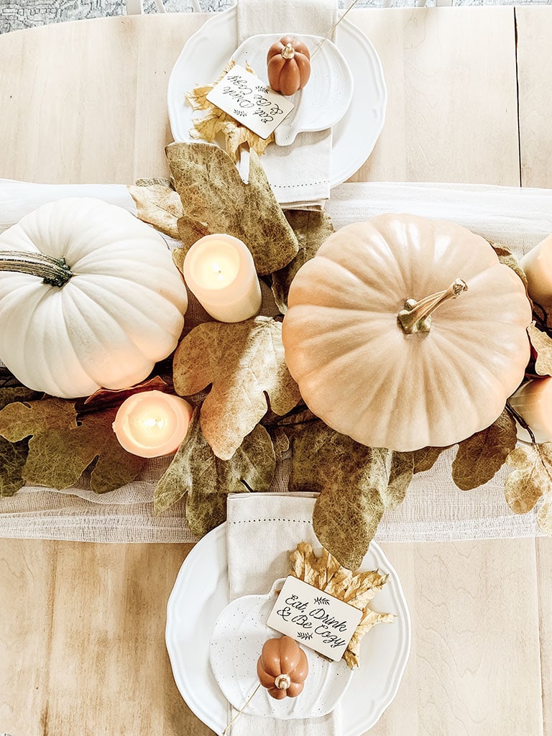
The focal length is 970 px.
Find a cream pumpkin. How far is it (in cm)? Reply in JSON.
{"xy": [405, 333], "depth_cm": 94.9}
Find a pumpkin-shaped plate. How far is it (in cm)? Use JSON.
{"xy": [246, 652], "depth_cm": 112.4}
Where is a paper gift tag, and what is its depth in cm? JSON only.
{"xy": [314, 617], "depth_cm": 110.7}
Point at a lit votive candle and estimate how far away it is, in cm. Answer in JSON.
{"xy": [223, 277], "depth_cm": 104.7}
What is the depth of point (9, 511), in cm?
120.5
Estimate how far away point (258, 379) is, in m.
1.070
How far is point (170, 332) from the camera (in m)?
1.086
